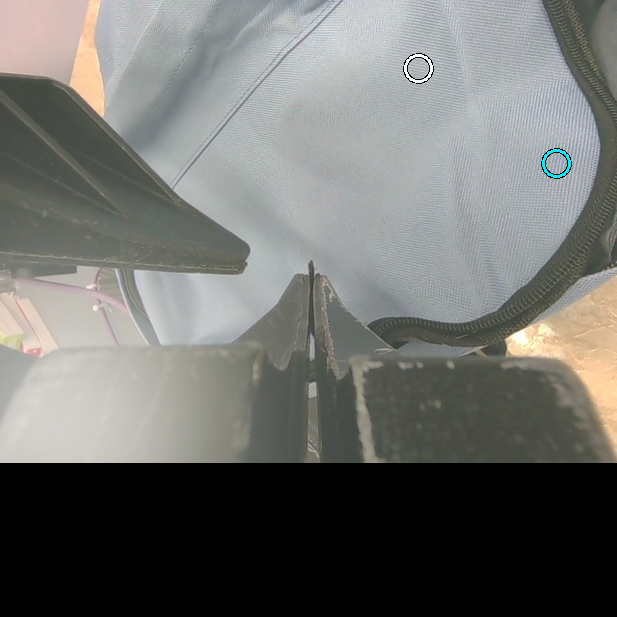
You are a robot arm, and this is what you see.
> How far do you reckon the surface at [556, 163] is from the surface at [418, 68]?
Straight line: 73mm.
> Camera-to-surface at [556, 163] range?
The camera is 154mm from the surface at [556, 163].
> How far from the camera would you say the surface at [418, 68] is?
Roughly 176mm.
